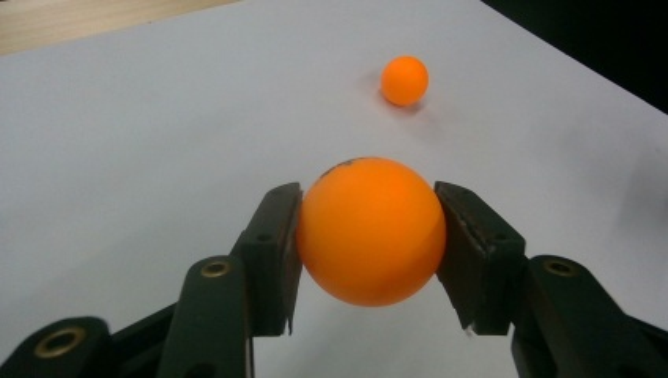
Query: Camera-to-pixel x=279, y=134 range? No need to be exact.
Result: Around 25 centimeters.
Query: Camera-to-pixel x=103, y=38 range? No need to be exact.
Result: Around 26 centimeters.
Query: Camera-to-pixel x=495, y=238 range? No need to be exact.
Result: Around 7 centimeters.
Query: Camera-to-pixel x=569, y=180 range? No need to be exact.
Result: Around 30 centimeters.
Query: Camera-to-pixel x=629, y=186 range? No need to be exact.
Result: Around 31 centimeters.
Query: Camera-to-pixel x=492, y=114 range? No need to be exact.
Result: Around 33 centimeters.
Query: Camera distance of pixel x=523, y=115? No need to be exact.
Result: Around 34 centimeters.
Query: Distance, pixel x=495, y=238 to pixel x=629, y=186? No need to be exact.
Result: Around 34 centimeters.
